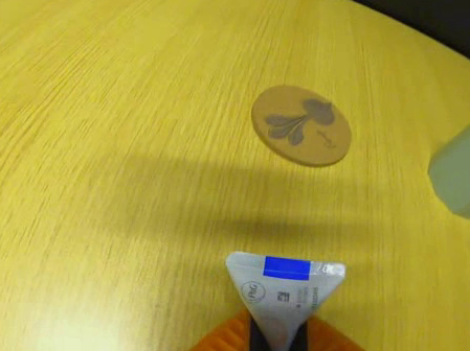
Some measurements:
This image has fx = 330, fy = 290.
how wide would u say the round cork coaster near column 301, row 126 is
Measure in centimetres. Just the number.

9.0

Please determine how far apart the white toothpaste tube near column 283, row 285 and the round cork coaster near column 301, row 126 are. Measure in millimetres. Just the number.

174

